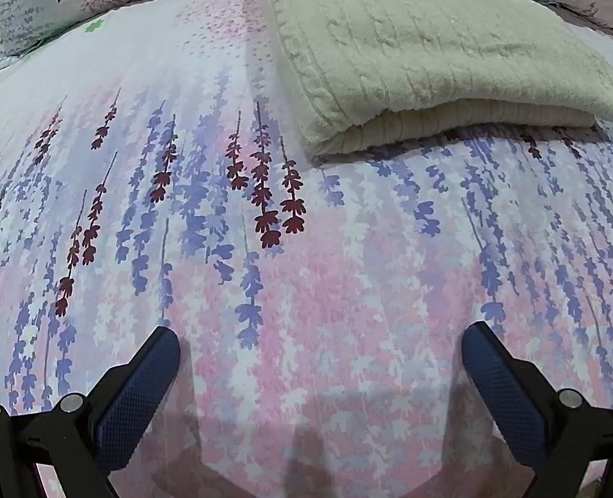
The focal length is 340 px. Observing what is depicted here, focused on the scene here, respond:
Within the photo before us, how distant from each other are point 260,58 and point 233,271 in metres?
0.149

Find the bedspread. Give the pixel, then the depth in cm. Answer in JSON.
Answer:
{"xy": [351, 304], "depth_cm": 11.5}

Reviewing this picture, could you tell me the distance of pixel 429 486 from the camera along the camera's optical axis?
85 mm

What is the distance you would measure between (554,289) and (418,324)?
0.220 feet

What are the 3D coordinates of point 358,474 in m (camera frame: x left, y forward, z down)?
(-0.016, 0.089, 0.071)

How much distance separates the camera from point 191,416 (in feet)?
0.325

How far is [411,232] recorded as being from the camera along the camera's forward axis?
0.125 m

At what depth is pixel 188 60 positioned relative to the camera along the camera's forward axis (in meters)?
0.201

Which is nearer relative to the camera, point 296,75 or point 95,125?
point 296,75

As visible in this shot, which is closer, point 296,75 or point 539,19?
point 296,75

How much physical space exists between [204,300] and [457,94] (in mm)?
132

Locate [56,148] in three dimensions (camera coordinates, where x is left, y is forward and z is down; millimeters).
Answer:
(161, 166, -61)

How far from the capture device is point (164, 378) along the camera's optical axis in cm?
9.6

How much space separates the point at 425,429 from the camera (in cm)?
9.4

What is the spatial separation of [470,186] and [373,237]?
5.1 cm

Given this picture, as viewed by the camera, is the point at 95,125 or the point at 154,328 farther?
the point at 95,125

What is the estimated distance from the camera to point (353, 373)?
0.342 ft

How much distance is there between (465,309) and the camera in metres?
0.109
